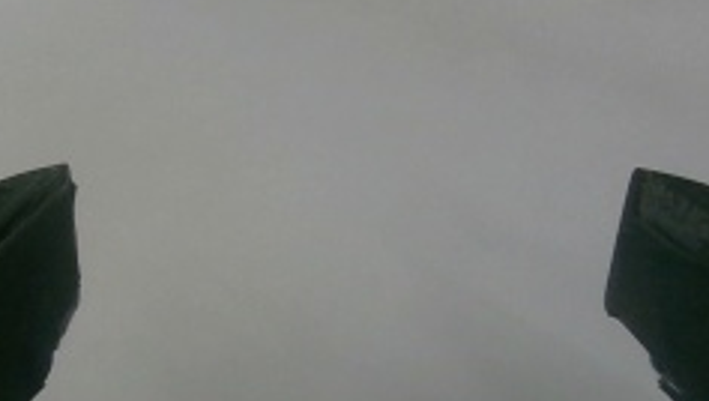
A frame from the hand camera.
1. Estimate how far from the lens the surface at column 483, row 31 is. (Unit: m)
I'd say 0.312 meters.
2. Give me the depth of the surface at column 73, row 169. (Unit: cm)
The depth is 24.9 centimeters.
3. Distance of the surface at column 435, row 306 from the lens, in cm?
Estimated at 20.6 centimeters.
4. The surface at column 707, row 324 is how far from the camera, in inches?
Close to 3.2 inches.
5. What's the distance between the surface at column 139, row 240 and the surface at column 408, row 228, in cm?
Around 9.4 centimeters, point to point.
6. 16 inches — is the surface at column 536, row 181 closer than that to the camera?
yes
